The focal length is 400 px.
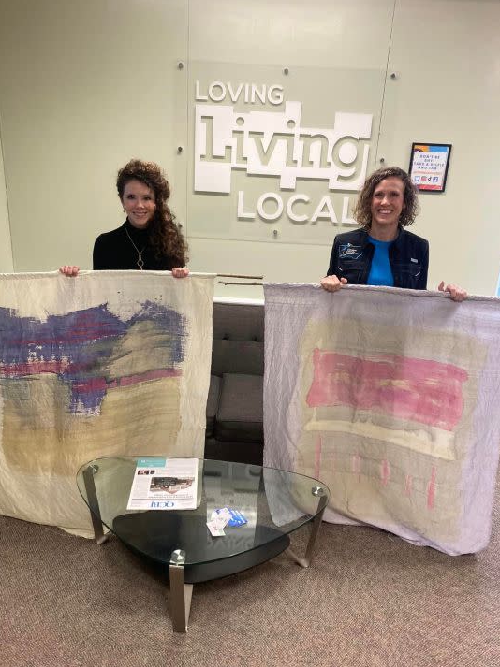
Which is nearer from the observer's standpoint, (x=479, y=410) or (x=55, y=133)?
(x=479, y=410)

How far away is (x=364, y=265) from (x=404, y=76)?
4.28 ft

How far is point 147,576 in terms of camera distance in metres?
1.43

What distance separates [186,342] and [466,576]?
1375 mm

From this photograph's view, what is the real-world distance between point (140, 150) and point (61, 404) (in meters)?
1.55

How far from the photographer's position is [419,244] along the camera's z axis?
5.18 ft

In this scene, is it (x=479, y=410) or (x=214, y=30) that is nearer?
(x=479, y=410)

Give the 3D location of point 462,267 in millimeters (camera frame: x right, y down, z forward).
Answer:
(1296, -406, 2457)

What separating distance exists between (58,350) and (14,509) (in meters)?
0.71

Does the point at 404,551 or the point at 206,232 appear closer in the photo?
the point at 404,551

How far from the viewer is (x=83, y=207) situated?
243 centimetres

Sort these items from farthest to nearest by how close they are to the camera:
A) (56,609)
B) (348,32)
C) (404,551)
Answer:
(348,32)
(404,551)
(56,609)

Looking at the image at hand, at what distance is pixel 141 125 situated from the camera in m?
2.28

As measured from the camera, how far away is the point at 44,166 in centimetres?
237

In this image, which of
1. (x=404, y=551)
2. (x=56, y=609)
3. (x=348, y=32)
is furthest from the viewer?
(x=348, y=32)

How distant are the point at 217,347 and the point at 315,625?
1.40m

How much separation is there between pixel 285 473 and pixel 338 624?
0.49 m

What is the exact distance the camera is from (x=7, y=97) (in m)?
2.27

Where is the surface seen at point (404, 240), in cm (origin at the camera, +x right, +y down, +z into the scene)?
(60, -36, 156)

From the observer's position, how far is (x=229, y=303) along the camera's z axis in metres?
2.38

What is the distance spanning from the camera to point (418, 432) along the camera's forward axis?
153 cm

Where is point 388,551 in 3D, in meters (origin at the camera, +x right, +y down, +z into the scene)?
(0.55, 0.86, 1.59)

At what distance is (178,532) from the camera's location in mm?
1286
